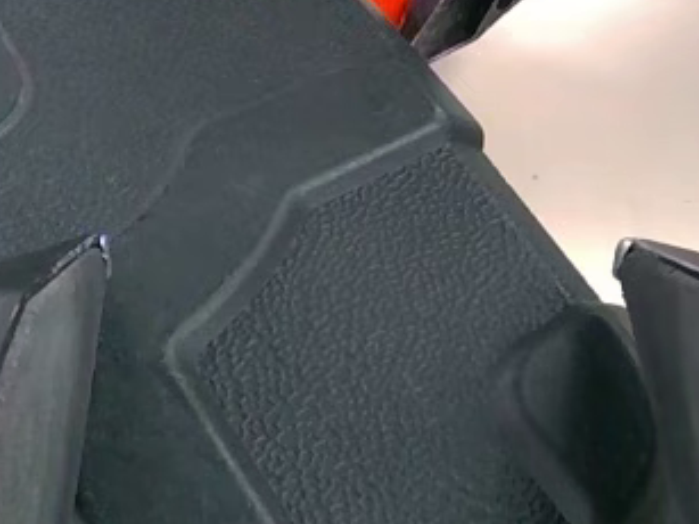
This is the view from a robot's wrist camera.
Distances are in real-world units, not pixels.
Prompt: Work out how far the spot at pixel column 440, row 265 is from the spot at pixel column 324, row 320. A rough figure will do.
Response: 2 cm

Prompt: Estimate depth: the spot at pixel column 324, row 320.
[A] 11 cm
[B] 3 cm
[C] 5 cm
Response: A

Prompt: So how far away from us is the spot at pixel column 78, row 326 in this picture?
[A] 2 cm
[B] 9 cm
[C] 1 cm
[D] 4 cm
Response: B

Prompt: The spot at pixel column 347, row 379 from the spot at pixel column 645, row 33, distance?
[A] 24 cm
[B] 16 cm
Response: B

